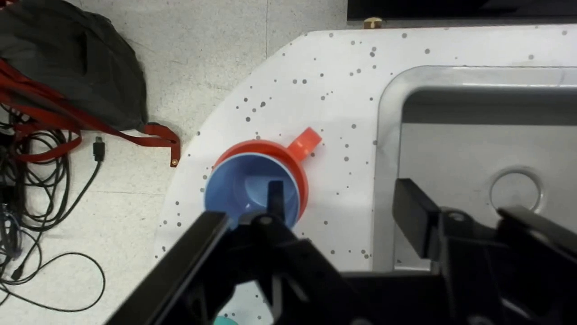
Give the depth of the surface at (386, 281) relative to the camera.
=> 93 millimeters
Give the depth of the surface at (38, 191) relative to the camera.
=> 869 millimeters
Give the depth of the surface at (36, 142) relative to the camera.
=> 856 millimeters
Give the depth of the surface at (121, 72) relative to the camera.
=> 699 millimeters
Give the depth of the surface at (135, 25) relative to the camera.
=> 804 millimeters
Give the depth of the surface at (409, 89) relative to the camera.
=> 216 millimeters
